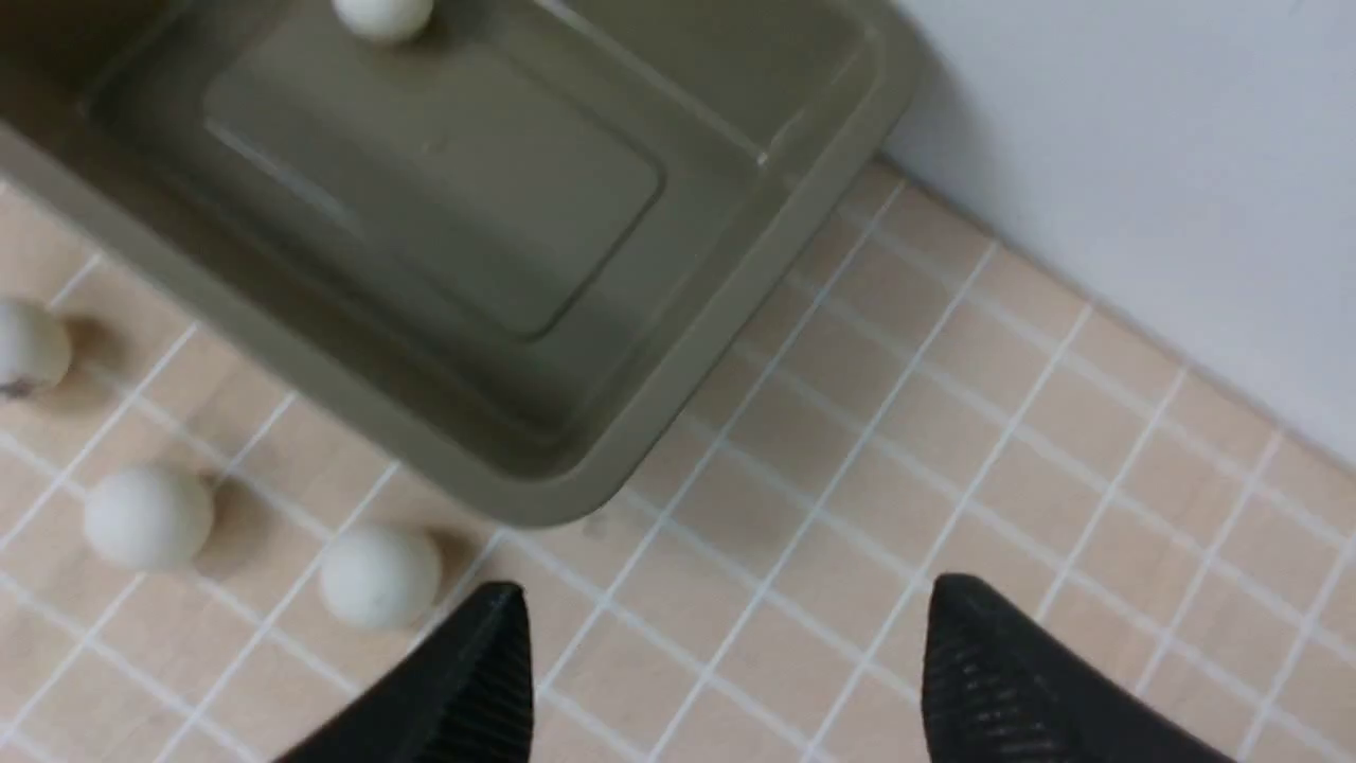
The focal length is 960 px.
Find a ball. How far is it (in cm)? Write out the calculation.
Pixel: (148, 507)
Opposite edges: (148, 465), (148, 570)
Size in the image = 570 − 465 = 105 px
Real size ≈ 3.6 cm
Depth = focal length × real size ÷ size in the image = 960 × 3.6 ÷ 105 = 32.9 cm
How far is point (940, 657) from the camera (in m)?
0.111
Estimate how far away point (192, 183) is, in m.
0.388
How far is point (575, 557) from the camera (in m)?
0.375
